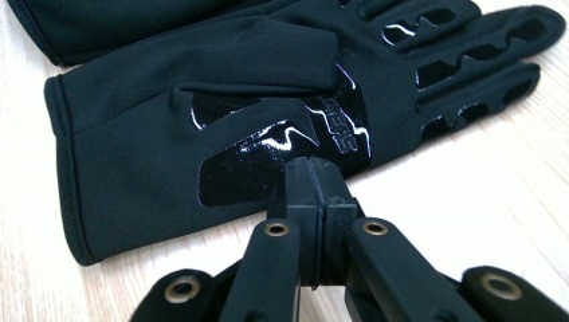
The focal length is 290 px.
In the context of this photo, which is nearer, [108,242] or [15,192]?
[108,242]

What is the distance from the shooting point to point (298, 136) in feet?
0.36

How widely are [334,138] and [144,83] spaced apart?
0.09 metres

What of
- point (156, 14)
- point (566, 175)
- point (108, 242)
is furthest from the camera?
point (156, 14)

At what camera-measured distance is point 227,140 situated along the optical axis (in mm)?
107

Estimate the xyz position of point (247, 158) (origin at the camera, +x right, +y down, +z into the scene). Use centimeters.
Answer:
(-1.3, -0.1, 10.4)

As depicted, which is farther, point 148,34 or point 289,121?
point 148,34

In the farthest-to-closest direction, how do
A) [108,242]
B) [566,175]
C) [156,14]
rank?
[156,14]
[566,175]
[108,242]

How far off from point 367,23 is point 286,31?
4.2 centimetres

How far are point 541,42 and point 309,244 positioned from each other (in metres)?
0.14

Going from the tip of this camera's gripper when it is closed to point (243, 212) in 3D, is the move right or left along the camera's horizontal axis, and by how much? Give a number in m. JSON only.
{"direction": "left", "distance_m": 0.022}

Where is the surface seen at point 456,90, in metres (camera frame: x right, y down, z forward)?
(0.070, -0.028, 0.117)

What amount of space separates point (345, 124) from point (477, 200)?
59 millimetres

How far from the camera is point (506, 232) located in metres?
0.11

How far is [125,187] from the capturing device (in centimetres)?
9.9

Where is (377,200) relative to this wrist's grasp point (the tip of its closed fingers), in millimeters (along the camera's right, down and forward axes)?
(28, 9, 2)

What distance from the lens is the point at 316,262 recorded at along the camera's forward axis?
2.97 inches

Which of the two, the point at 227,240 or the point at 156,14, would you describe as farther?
the point at 156,14

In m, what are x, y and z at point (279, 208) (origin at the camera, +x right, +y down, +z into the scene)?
(-0.001, 0.013, 0.082)

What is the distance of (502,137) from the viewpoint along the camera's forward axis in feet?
0.40

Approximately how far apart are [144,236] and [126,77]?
0.253 feet

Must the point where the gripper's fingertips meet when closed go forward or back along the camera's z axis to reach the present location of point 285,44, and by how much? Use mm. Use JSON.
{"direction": "forward", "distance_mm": 23}

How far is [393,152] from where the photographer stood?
113 millimetres

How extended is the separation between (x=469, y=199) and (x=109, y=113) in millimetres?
148

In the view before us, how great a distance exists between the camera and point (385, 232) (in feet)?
0.22

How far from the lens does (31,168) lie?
4.95 inches

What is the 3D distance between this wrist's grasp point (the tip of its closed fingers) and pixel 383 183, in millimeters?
31
